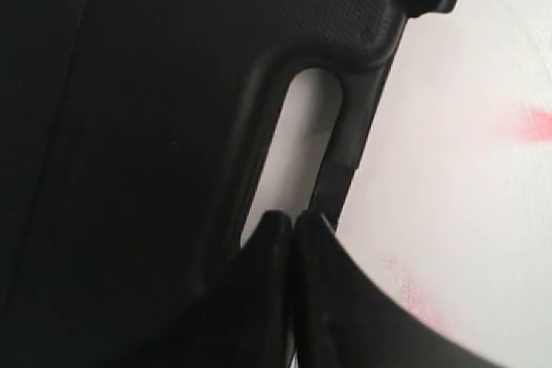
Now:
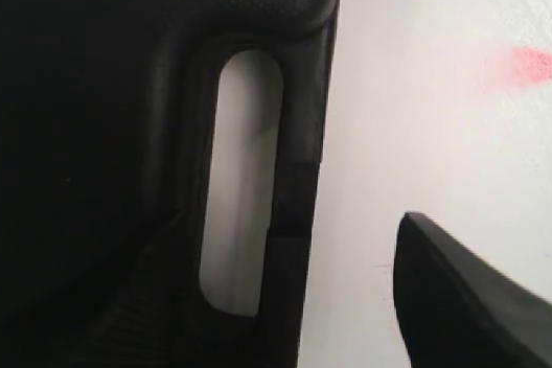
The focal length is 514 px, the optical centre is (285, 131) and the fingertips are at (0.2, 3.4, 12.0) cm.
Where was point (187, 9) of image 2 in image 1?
[284, 35]
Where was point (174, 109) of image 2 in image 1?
[257, 105]
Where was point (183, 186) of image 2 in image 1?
[250, 165]
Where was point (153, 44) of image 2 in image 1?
[253, 55]
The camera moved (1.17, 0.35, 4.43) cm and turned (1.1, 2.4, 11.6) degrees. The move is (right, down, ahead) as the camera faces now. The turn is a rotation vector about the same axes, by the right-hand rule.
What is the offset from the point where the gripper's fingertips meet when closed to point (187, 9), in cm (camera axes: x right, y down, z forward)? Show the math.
In image 1: (284, 35)
Lens distortion: small
Without the rotation = (284, 35) rotated by (-1.1, -2.4, -11.6) degrees = (244, 49)
Shift in x = 244 - 187 = 57 px
Pixels from centre = 244 - 285 = -41 px
Depth = (focal length * move right - pixels from centre * move ahead) / shift = (514 * 1.17 - (-41) * 4.43) / 57 = (601.38 - (-181.63)) / 57 = 783.01 / 57 = 13.7 cm
Right of the camera = (x - centre x) * depth / focal length = (187 - 285) * 13.7 / 514 = -2.6 cm
Down from the camera = (y - centre y) * depth / focal length = (9 - 131) * 13.7 / 514 = -3.3 cm
From the fingertips = (right, down, depth) - fingertips = (-2.6, -3.3, 13.7) - (0.2, 3.4, 12.0) = (-2.8, -6.7, 1.7) cm
Would the fingertips close on that exact spot? no
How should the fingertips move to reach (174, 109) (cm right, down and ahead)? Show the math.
In image 1: (257, 105)
Lens distortion: small
Without the rotation = (257, 105) rotated by (-1.1, -2.4, -11.6) degrees = (232, 123)
Shift in x = 232 - 174 = 58 px
Pixels from centre = 232 - 285 = -53 px
Depth = (focal length * move right - pixels from centre * move ahead) / shift = (514 * 1.17 - (-53) * 4.43) / 58 = (601.38 - (-234.79)) / 58 = 836.17 / 58 = 14.4 cm
Right of the camera = (x - centre x) * depth / focal length = (174 - 285) * 14.4 / 514 = -3.1 cm
Down from the camera = (y - centre y) * depth / focal length = (109 - 131) * 14.4 / 514 = -0.6 cm
From the fingertips = (right, down, depth) - fingertips = (-3.1, -0.6, 14.4) - (0.2, 3.4, 12.0) = (-3.3, -4.0, 2.4) cm
Would the fingertips close on that exact spot? no
